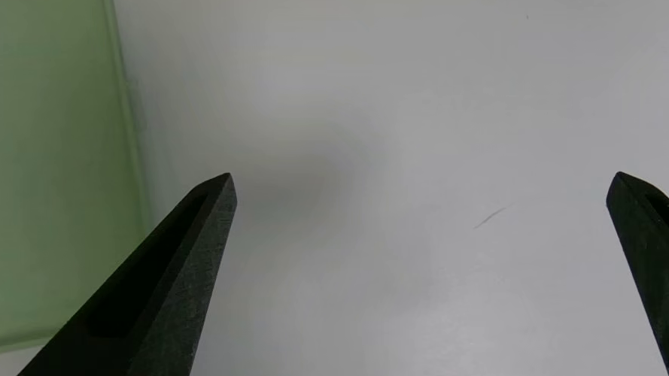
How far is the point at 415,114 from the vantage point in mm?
303

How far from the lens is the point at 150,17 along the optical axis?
1.010ft

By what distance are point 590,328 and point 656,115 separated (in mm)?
147

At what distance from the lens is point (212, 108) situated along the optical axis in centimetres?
30.2

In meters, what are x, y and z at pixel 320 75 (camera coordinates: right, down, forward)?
(-0.008, -0.069, 0.305)

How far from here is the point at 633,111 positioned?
305mm

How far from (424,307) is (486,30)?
0.181m

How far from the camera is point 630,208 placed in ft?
0.338

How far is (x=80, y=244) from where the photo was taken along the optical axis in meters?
0.291

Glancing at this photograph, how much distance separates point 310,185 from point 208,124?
0.071m

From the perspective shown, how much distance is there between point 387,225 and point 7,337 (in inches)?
8.78

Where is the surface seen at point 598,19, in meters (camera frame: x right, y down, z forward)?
(0.175, -0.112, 0.313)

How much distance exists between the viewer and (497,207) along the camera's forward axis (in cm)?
29.7

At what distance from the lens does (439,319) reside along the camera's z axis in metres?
0.289

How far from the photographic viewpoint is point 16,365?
28.3 cm

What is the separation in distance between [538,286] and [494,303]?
0.030 metres

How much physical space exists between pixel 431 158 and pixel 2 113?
0.251m

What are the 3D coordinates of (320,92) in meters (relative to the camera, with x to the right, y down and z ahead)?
(-0.008, -0.058, 0.304)
